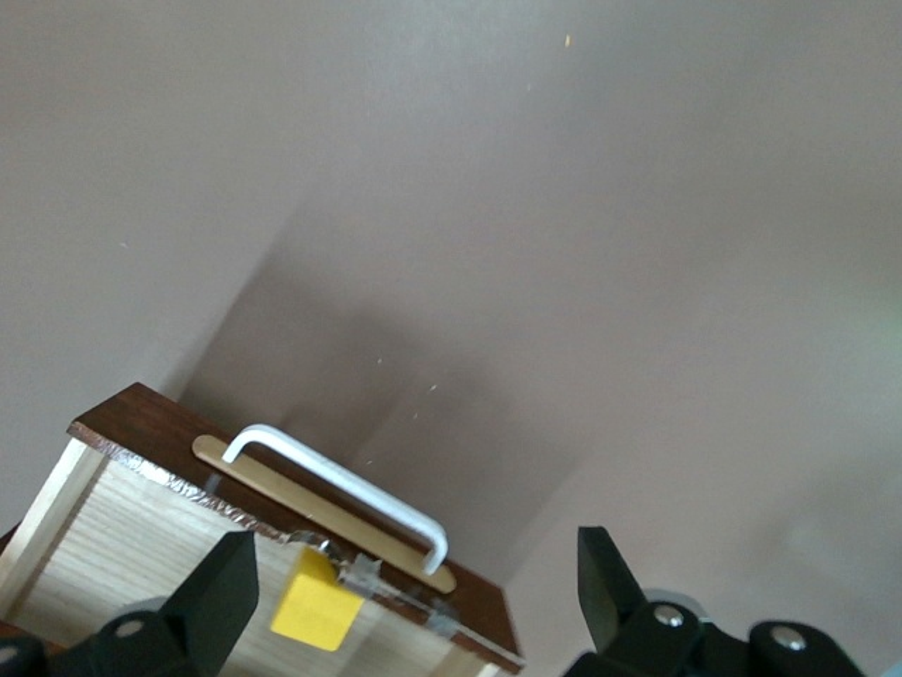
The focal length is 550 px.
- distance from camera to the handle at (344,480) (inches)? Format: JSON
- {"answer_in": 14.3}
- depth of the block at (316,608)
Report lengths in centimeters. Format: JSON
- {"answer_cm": 36.3}
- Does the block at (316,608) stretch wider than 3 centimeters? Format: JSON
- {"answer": true}
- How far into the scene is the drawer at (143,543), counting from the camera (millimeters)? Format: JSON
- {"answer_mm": 395}
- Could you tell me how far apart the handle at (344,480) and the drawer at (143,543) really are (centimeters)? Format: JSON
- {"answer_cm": 16.7}
